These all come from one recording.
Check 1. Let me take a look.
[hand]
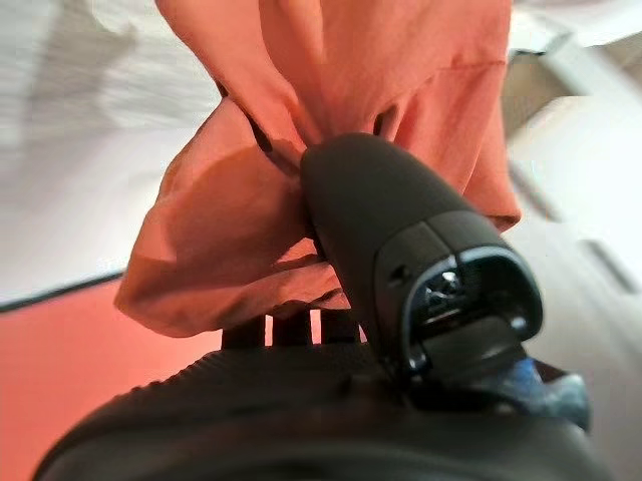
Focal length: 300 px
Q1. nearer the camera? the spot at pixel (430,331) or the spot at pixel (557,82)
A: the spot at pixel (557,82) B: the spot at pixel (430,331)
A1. B

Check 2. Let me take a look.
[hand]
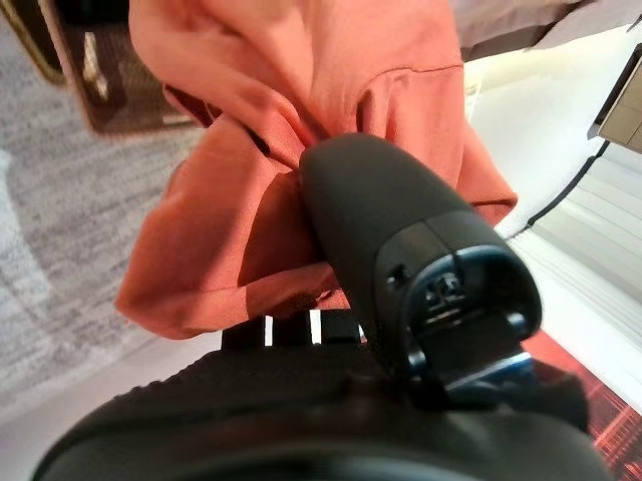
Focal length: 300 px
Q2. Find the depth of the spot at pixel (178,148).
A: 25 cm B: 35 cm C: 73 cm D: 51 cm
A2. C

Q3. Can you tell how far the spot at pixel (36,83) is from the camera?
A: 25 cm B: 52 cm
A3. B

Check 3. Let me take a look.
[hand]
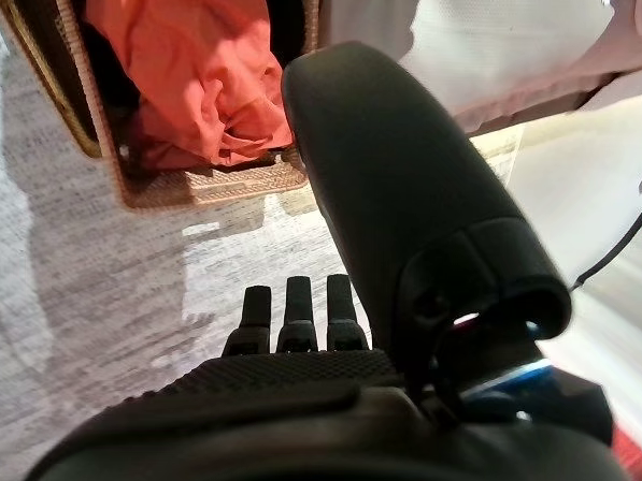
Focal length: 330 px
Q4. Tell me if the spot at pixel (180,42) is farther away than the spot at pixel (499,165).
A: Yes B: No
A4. B

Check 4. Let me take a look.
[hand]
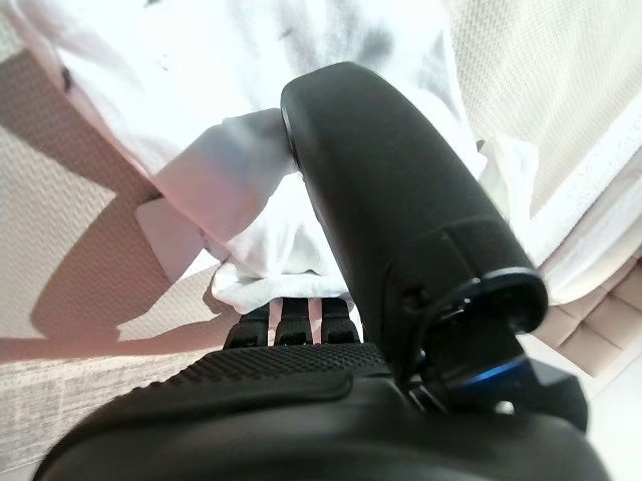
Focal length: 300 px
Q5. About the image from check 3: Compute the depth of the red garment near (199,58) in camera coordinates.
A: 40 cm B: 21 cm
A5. A

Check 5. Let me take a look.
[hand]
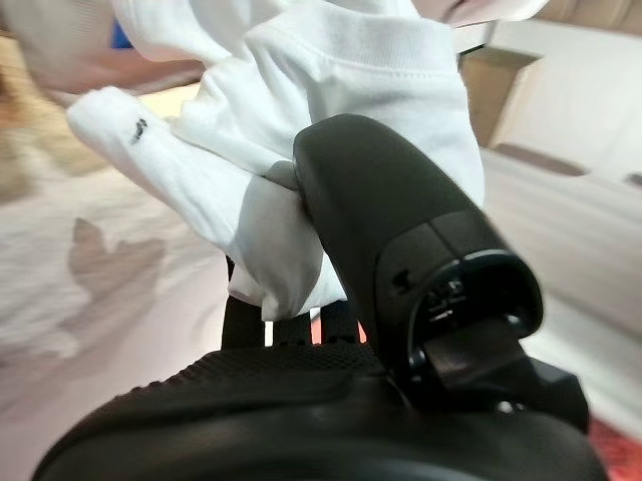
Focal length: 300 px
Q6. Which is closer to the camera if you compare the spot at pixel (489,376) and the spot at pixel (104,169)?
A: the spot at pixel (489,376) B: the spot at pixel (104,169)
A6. A

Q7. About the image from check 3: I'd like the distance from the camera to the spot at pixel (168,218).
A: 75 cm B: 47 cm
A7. A

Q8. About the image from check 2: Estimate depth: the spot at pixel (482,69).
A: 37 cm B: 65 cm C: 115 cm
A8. C

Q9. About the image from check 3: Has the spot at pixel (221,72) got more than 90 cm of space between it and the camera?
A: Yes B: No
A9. B

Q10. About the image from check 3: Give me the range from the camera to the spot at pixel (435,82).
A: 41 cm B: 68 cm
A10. A

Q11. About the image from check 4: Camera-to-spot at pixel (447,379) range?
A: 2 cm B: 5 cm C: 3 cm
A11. B

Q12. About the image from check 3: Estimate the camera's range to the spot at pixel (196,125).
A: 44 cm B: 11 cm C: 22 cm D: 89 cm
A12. A

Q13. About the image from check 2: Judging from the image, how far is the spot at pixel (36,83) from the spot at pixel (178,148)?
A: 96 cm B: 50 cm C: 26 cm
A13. C

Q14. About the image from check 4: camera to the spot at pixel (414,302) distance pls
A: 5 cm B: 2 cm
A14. A

